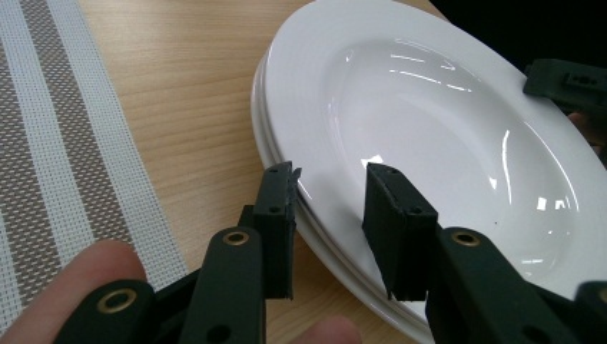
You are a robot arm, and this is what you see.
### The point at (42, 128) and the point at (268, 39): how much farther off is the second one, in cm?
10.7 cm

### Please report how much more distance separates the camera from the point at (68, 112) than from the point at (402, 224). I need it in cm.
6.6 cm

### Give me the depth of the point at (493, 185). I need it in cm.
19.6 cm

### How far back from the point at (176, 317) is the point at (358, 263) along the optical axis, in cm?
2.9 cm

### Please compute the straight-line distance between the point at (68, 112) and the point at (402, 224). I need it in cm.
15.0 cm

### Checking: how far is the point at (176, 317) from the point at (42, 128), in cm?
11.8 cm

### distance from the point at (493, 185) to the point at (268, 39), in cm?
18.8 cm

